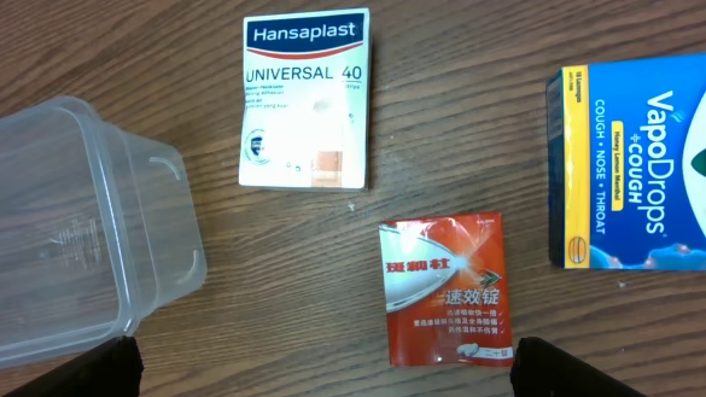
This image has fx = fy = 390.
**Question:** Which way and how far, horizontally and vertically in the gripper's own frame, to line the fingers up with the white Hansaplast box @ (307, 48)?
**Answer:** left: 1.0 cm, then up: 6.5 cm

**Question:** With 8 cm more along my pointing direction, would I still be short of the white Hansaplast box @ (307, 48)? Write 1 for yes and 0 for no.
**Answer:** 1

